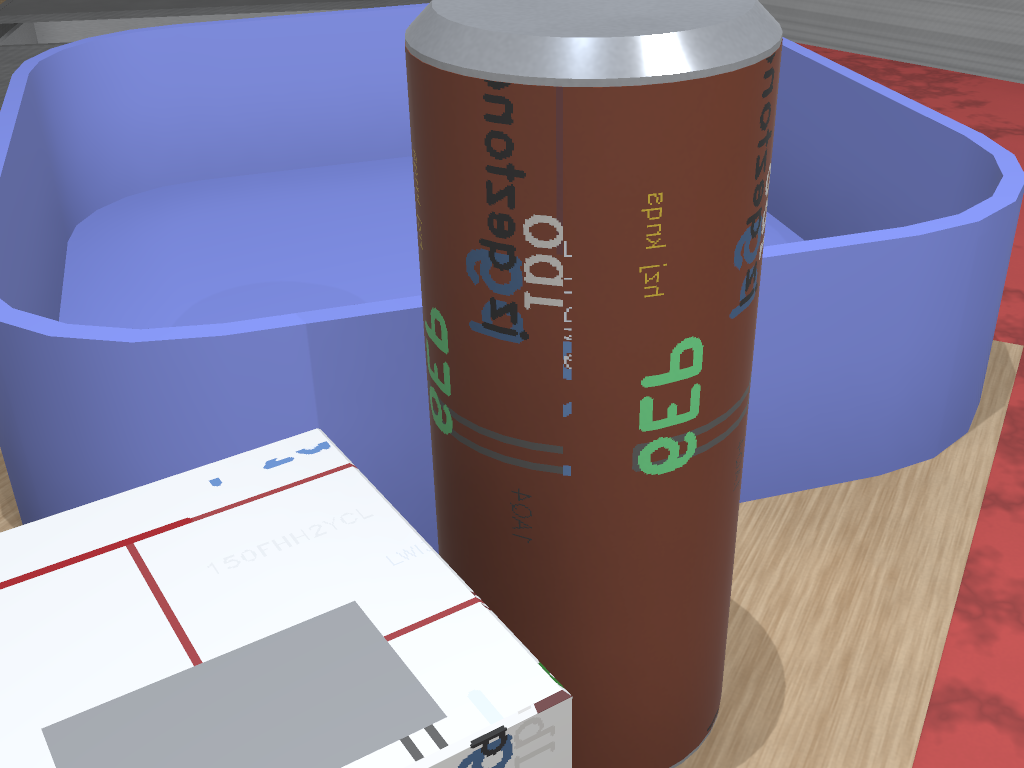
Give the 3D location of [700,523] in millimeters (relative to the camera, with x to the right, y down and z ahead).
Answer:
(30, 22, 183)

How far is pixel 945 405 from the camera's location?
0.293m

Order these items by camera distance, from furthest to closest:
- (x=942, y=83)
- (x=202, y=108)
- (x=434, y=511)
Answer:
(x=942, y=83)
(x=202, y=108)
(x=434, y=511)

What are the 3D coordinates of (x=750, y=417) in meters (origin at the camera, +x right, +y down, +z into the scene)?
(0.056, 0.008, 0.273)

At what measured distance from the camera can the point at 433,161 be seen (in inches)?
6.31

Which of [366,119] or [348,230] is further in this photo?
[366,119]

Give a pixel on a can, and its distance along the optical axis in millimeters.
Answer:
(595,334), 160 millimeters

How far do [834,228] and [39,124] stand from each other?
0.276 metres

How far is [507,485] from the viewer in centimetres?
17.7

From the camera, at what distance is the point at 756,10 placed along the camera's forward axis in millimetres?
157

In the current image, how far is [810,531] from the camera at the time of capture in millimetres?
275

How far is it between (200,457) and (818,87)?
0.252 metres

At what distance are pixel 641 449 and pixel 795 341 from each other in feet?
0.354

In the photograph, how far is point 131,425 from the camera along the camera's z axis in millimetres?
235

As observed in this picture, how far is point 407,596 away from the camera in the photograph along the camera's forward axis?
145 millimetres

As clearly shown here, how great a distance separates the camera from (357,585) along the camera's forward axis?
14.7cm

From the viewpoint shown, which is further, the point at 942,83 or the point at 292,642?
the point at 942,83

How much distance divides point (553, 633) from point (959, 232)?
0.145m
